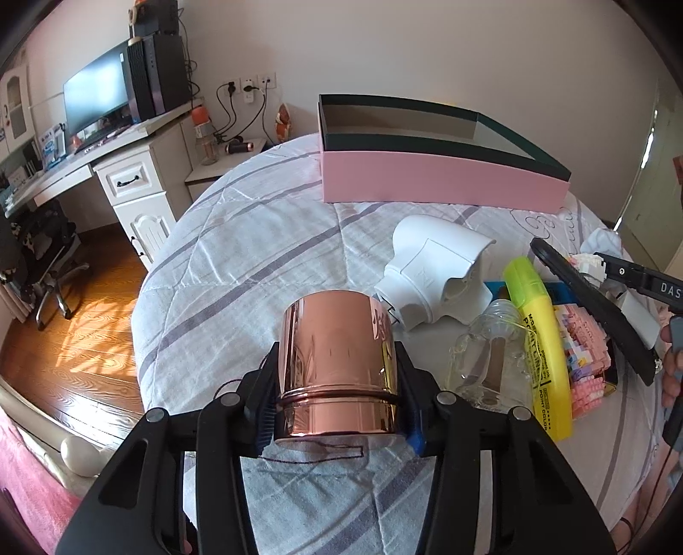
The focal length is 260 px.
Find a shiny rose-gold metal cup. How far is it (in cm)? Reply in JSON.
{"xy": [337, 392], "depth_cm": 7.5}
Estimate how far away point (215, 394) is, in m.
0.104
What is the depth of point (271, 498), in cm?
7.5
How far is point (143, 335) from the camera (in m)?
0.124
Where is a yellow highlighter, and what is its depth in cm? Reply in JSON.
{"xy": [527, 291], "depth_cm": 11.1}
